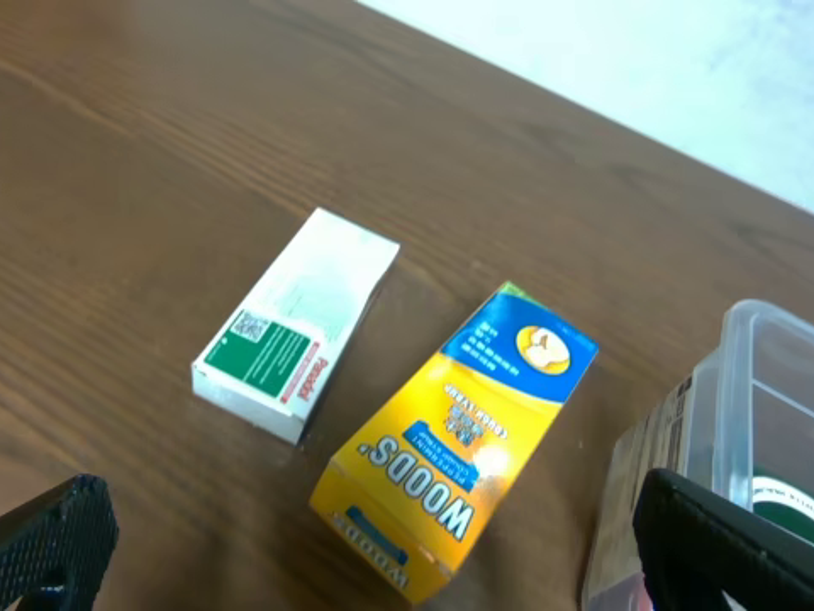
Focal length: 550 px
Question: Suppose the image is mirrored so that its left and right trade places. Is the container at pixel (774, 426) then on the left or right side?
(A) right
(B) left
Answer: B

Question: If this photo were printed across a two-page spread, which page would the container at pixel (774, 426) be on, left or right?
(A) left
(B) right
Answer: B

